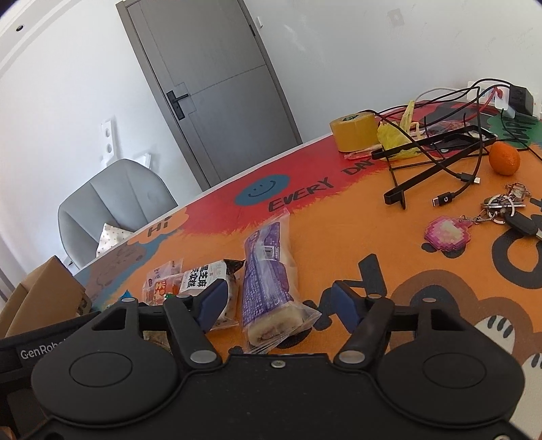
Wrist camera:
(1) Camera distance of the surface at <209, 145>, in centimeters?
Solution: 175.5 centimeters
(2) Work out whether the surface at <402, 124> or the surface at <173, 168> is the more distant one.
Solution: The surface at <173, 168>
(3) depth from camera for the surface at <162, 205>
(in centimeters)
Solution: 87.2 centimeters
(4) Measure the straight-line distance from the surface at <162, 205> to the surface at <402, 124>. (in centimeters)
Solution: 83.0 centimeters
